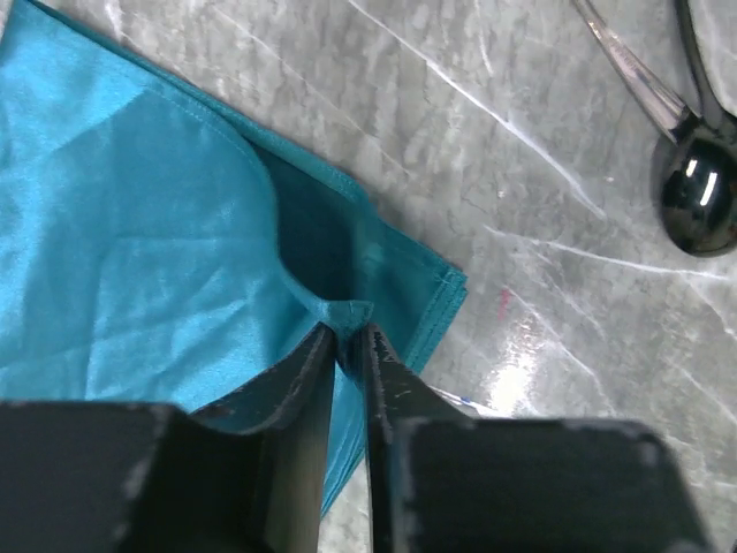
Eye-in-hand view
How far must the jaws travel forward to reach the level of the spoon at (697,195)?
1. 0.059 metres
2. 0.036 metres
1.
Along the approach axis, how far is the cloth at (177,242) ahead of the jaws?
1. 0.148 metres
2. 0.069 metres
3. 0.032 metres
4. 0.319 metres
2.
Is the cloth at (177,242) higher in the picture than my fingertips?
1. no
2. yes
2.
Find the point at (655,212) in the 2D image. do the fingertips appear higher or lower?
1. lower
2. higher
1.
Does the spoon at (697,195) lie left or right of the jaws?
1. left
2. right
2.
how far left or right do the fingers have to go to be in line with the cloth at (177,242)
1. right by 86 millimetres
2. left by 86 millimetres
2.
